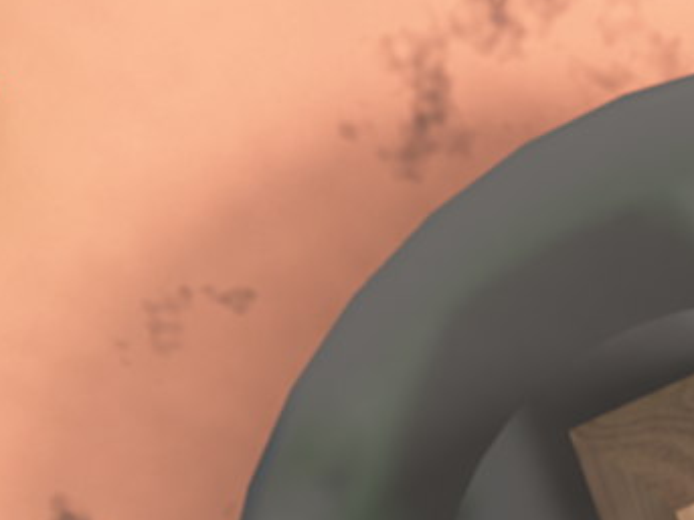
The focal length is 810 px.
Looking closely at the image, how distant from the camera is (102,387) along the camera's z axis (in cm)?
13.6

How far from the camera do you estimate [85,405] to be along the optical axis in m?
0.135

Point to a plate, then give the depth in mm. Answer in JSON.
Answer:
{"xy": [531, 322], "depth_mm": 135}

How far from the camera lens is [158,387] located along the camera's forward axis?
5.39 inches

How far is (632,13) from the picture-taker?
0.465 feet

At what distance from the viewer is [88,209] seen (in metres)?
0.133

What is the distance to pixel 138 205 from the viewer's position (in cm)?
13.4

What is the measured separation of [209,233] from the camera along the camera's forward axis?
136 millimetres

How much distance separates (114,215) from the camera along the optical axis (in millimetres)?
133
